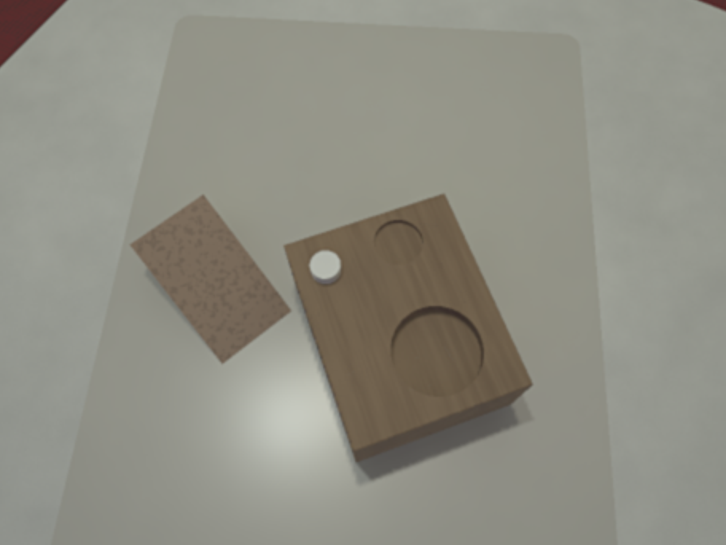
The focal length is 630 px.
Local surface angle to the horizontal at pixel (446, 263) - 0 deg
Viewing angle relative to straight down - 22 deg
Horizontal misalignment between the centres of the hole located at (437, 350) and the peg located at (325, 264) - 6 cm
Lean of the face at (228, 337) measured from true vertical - 68 deg
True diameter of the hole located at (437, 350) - 4 cm
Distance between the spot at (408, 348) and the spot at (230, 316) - 10 cm
